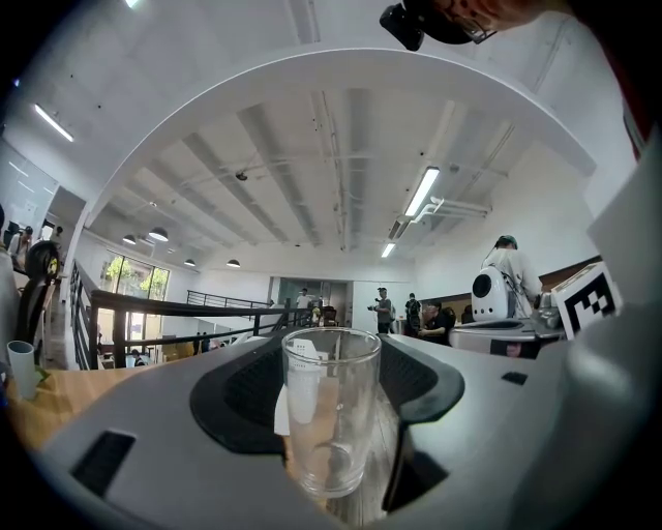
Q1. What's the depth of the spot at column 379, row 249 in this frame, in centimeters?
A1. 638.6 centimeters.

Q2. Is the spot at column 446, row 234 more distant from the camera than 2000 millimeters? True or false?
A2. True.

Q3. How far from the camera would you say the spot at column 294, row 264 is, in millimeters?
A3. 6630 millimeters.

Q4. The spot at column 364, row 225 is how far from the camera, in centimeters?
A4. 456.7 centimeters.

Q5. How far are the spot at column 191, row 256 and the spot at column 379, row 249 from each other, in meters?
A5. 9.191 meters.

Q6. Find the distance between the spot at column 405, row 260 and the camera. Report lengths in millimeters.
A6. 6128 millimeters.

